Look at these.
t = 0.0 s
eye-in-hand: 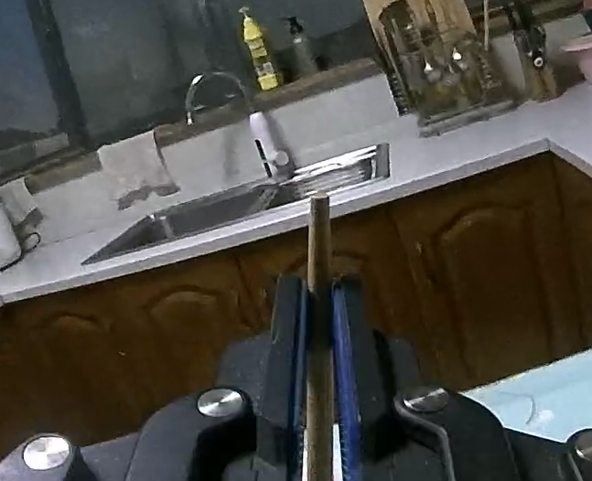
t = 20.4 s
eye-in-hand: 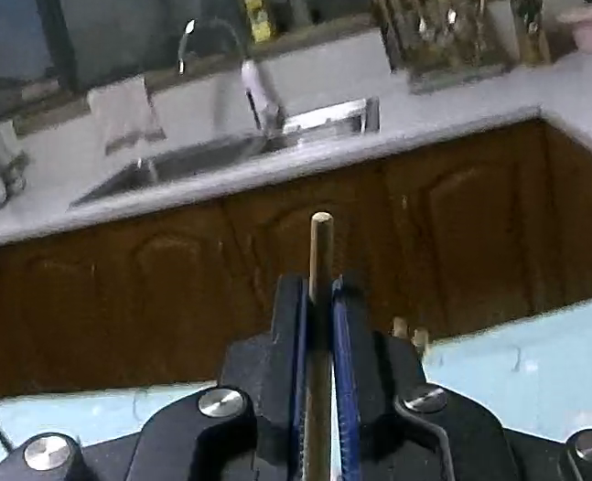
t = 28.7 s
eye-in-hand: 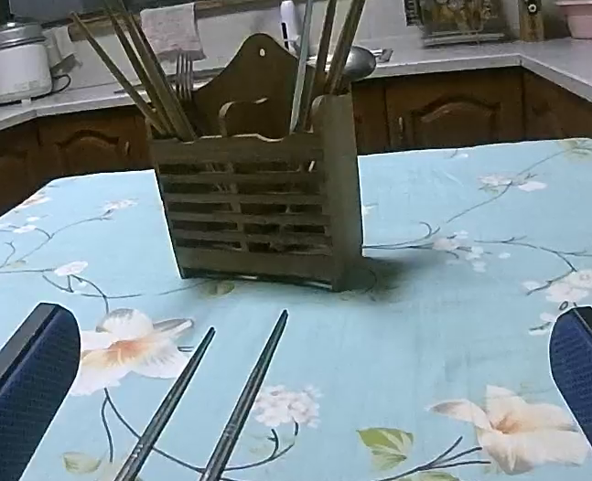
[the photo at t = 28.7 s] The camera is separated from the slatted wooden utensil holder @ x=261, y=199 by 40 cm.
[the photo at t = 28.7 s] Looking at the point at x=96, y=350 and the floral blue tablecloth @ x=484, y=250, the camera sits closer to the point at x=96, y=350.
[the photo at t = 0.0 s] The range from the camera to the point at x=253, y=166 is 175 cm.
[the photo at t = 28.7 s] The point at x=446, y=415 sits 26 cm from the camera.
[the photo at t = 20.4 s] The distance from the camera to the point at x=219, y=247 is 129 cm.
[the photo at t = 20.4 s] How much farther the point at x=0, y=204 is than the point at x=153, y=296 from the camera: 37 cm.
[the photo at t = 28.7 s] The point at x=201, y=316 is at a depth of 39 cm.
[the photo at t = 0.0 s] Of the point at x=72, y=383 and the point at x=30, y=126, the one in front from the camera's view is the point at x=72, y=383.
